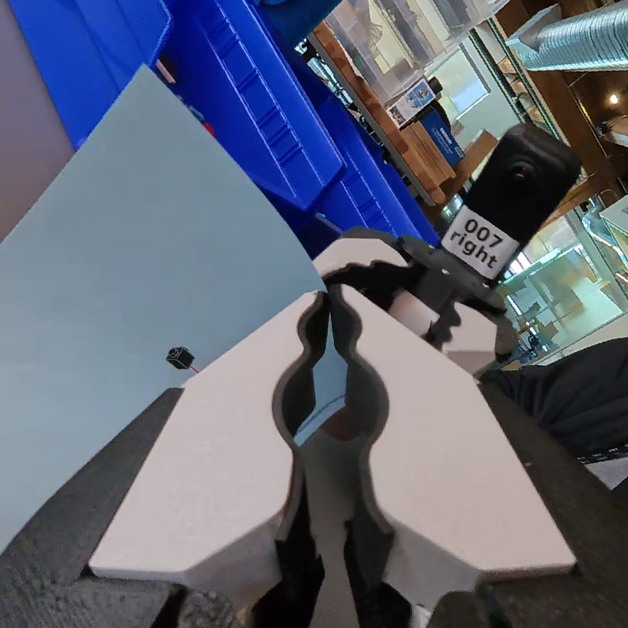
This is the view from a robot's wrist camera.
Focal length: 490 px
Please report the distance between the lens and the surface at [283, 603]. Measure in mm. 228 millimeters.
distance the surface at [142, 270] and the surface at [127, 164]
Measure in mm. 36 millimeters.
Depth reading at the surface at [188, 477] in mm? 76 millimeters.
